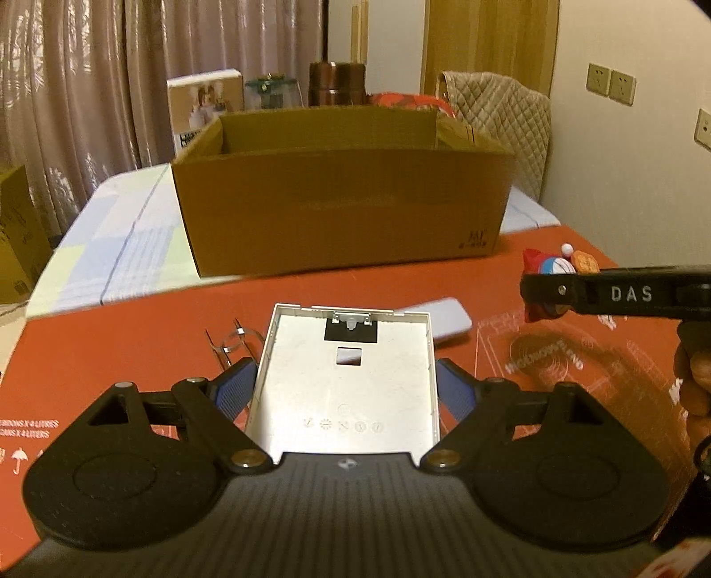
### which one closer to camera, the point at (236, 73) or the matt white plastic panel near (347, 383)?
Between the point at (236, 73) and the matt white plastic panel near (347, 383), the one that comes first in depth is the matt white plastic panel near (347, 383).

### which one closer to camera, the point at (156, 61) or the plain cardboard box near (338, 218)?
Between the point at (156, 61) and the plain cardboard box near (338, 218), the one that comes first in depth is the plain cardboard box near (338, 218).

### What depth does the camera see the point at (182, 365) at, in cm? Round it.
The point at (182, 365) lies at roughly 24 cm from the camera.

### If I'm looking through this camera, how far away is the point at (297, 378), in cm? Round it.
The depth of the point at (297, 378) is 15 cm.

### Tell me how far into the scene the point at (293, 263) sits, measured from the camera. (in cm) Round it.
The point at (293, 263) lies at roughly 33 cm from the camera.

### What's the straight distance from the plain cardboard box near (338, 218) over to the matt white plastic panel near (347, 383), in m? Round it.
The straight-line distance between the plain cardboard box near (338, 218) and the matt white plastic panel near (347, 383) is 0.19 m.

